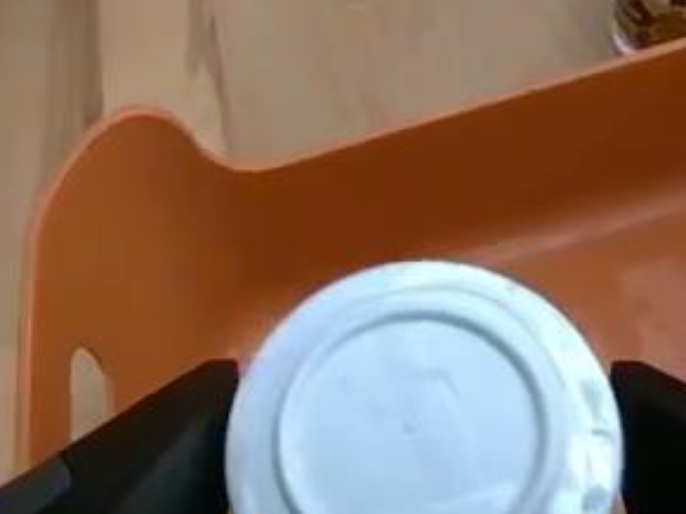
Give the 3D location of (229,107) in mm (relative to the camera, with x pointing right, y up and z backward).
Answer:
(-40, 54, -273)

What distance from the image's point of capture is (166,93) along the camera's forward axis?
0.283 metres

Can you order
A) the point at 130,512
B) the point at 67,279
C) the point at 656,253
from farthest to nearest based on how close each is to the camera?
the point at 656,253
the point at 67,279
the point at 130,512

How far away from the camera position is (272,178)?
0.617 feet

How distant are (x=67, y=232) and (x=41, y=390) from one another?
36 mm

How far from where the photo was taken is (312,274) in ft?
0.705

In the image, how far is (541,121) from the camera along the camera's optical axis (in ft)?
0.622

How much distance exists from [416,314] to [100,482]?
0.038 meters

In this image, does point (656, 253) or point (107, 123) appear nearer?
point (107, 123)

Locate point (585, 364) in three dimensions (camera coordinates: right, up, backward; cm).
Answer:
(2.6, -1.2, -8.2)

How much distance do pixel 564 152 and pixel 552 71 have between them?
6.4 cm

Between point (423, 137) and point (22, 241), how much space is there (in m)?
0.148

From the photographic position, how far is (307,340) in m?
0.088

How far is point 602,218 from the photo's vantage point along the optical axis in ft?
0.702

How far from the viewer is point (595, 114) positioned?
19.1 cm

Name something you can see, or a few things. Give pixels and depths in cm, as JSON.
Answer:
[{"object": "white-topped jar", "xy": [423, 453], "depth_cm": 7.9}]

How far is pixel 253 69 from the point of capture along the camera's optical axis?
281 millimetres

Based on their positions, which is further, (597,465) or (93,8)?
(93,8)
